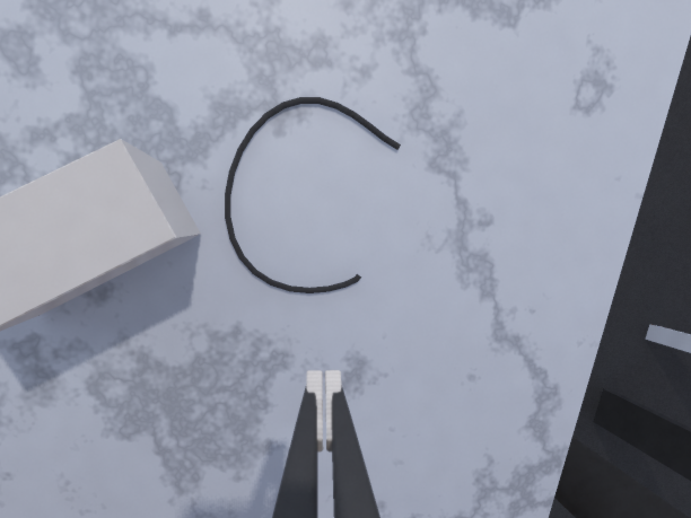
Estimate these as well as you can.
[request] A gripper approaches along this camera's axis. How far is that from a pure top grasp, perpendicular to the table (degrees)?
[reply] 13
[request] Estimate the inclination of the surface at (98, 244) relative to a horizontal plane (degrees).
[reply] 0
